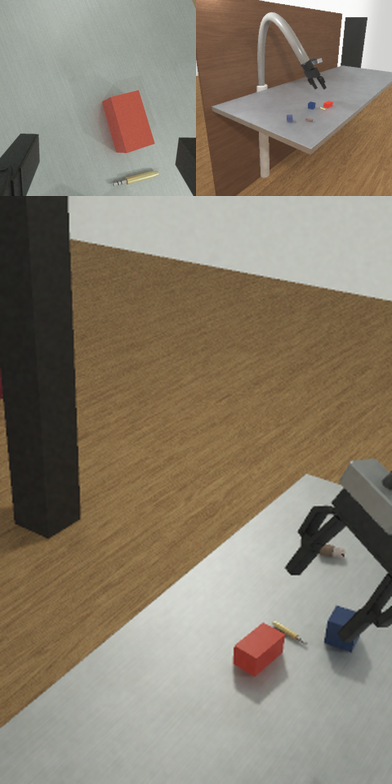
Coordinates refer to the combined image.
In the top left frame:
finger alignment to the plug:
Right 0.033 m, down 0.073 m.
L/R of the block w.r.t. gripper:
Right.
